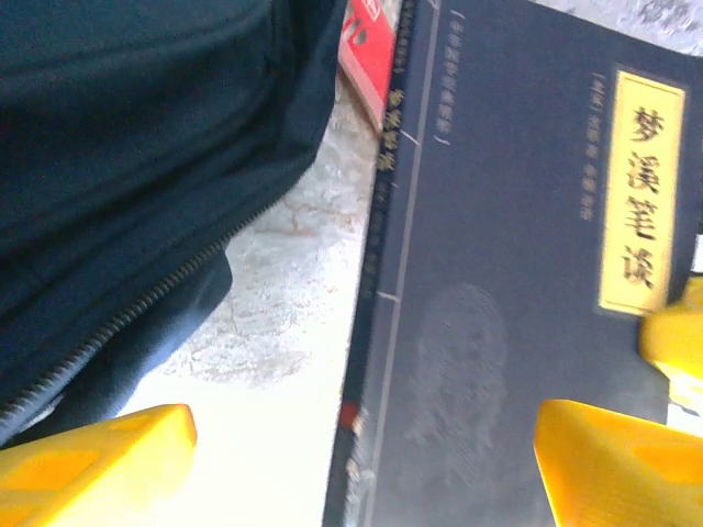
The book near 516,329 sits 141mm from the camera.
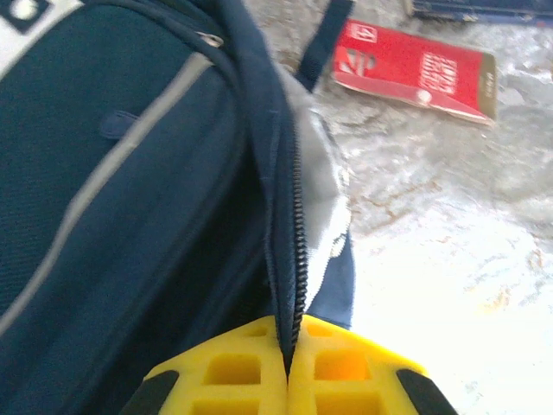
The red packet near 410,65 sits 314mm from the camera.
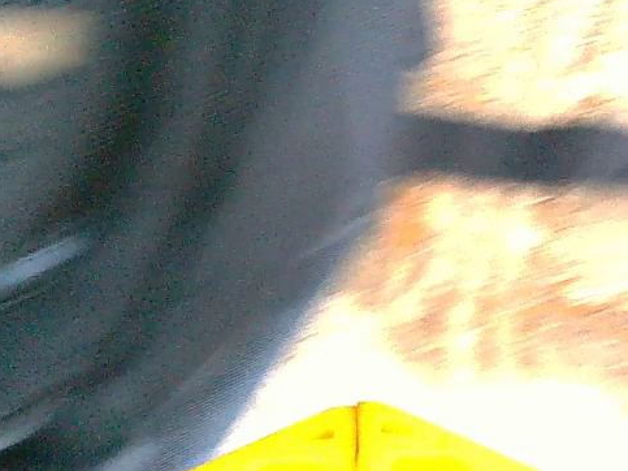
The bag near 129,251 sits 163mm from the camera.
